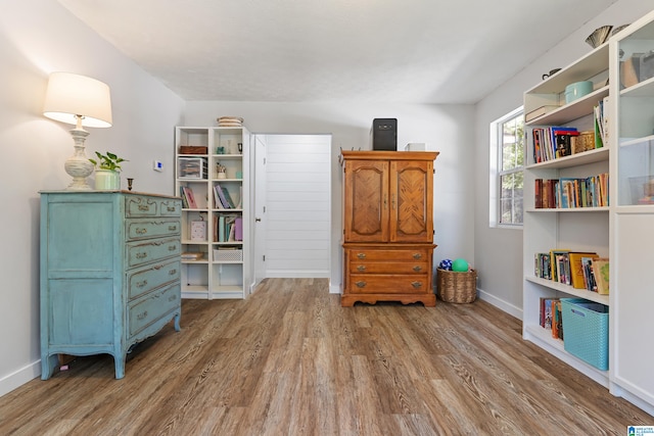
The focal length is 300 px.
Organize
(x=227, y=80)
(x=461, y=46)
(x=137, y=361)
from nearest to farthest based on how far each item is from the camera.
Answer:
(x=137, y=361) < (x=461, y=46) < (x=227, y=80)

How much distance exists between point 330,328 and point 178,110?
302 cm

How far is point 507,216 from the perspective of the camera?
3281mm

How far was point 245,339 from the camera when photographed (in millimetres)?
2387

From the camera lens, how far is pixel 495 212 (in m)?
3.44

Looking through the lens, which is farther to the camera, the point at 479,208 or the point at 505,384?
the point at 479,208

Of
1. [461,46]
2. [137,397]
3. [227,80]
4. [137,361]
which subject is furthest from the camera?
[227,80]

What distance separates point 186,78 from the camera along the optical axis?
3.10m

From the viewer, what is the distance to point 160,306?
2.20m

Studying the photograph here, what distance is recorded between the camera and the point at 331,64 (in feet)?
9.16

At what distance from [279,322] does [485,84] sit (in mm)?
3191

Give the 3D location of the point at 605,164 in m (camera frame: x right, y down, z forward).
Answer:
(1.84, -0.35, 2.01)

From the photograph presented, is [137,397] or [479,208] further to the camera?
[479,208]

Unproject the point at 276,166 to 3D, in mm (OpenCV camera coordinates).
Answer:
(-800, -809, 4812)

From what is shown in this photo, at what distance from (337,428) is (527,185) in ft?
7.22

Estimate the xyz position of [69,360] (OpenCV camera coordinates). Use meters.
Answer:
(-1.65, 0.92, 1.95)

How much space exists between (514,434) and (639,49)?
2.00 m

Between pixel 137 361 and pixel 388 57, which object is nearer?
pixel 137 361

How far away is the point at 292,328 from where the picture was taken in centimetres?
263

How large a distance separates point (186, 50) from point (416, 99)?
250 centimetres

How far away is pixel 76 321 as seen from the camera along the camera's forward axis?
5.78 ft

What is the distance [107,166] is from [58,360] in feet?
4.09

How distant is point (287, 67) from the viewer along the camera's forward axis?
2.86 metres
